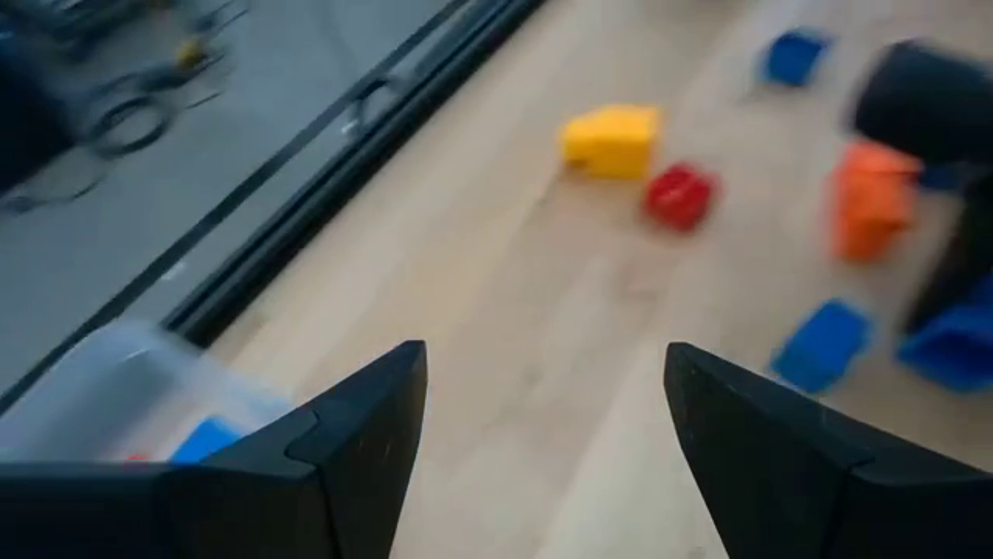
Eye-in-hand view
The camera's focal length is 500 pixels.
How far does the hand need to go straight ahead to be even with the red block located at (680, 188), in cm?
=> 19.4 cm
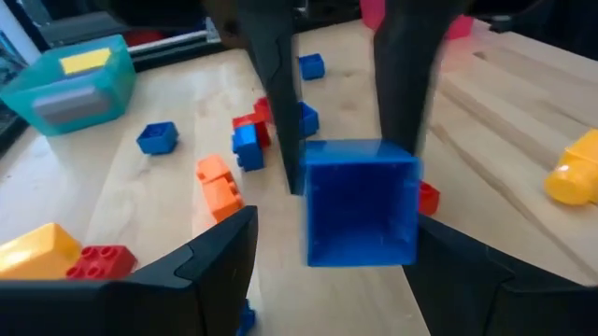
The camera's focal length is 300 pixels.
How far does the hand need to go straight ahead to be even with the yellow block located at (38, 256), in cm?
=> 7.9 cm
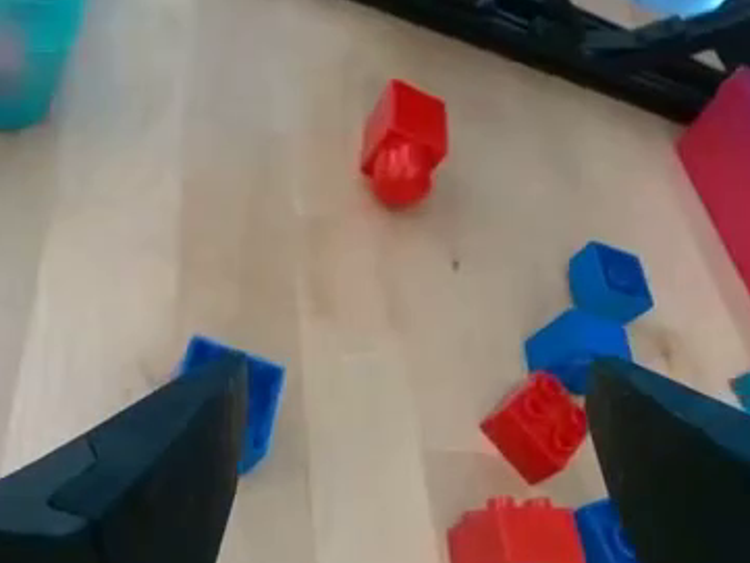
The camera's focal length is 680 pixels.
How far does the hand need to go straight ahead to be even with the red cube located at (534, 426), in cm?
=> 12.7 cm
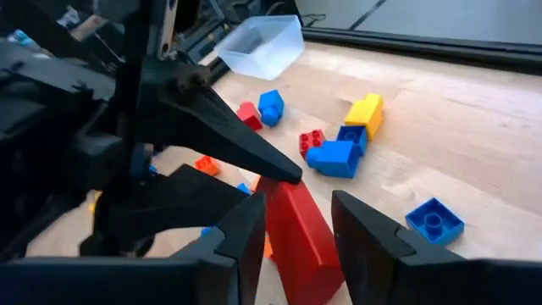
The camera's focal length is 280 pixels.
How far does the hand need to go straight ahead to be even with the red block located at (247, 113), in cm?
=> 36.0 cm
